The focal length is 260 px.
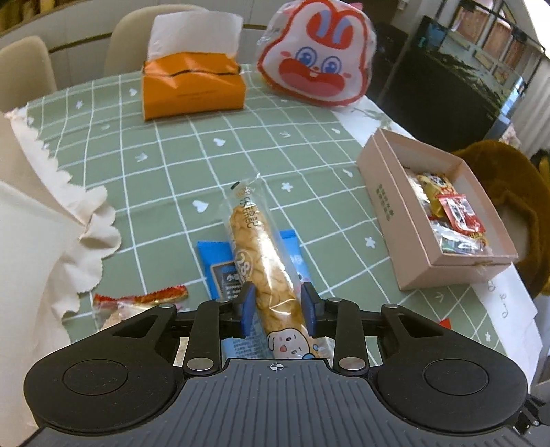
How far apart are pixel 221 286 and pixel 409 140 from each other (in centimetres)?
31.7

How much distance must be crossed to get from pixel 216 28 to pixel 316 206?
29.4 centimetres

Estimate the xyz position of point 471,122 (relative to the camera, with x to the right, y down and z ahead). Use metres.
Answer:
(1.475, -0.782, 1.388)

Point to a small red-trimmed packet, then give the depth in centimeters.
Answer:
(137, 299), 17.1 centimeters

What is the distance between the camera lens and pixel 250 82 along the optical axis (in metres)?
0.44

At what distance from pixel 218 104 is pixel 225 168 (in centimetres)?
13.2

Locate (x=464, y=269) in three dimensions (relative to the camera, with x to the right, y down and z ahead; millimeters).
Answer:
(210, 47, 225)

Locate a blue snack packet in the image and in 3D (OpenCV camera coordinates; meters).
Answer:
(220, 264), at (-0.044, 0.031, 0.201)

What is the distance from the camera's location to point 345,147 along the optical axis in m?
0.38

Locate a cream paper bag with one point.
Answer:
(37, 220)

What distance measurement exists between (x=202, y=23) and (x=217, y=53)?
5.5 centimetres

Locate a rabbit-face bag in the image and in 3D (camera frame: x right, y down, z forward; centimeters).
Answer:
(316, 62), at (7.2, -28.6, 37.7)

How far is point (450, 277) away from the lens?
0.23 metres

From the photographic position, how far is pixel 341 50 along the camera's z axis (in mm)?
361

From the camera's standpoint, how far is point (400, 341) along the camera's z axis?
6.5 centimetres

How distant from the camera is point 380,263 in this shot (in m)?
0.26

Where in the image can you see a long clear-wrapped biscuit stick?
(261, 261)

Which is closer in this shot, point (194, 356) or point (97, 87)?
point (194, 356)

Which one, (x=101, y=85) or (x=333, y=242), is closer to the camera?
(x=333, y=242)

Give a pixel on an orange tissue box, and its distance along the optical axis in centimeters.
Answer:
(193, 86), 30.5 centimeters

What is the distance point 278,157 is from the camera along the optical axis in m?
0.32

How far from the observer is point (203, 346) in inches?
2.66

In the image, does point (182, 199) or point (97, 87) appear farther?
point (97, 87)
